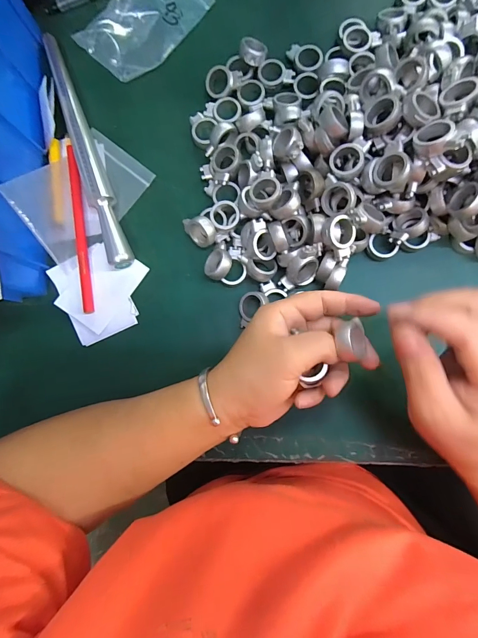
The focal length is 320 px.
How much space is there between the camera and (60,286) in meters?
0.29

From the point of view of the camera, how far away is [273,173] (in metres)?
0.27

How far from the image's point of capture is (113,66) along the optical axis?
0.30m

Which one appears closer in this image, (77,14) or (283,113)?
(283,113)

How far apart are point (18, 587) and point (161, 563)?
6.4 cm

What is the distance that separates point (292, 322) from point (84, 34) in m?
0.33

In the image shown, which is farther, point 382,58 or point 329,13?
point 329,13

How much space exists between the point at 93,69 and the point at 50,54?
0.04 meters

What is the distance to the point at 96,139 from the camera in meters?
0.30

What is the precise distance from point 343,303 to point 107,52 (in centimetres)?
31.8

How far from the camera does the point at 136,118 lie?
0.31 m

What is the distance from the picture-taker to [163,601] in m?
0.15

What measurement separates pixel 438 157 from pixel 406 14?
6.74 inches

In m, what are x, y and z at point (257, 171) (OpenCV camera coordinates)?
(0.016, -0.124, 0.272)

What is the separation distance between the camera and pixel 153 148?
30.4 cm

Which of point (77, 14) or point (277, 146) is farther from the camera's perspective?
point (77, 14)

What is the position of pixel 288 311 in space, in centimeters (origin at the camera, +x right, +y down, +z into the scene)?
(3.5, -0.6, 22.9)

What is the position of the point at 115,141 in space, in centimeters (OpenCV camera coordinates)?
(-11.7, -16.8, 30.6)

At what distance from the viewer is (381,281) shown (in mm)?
281

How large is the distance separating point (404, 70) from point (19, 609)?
1.352 feet

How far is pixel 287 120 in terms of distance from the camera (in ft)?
0.91
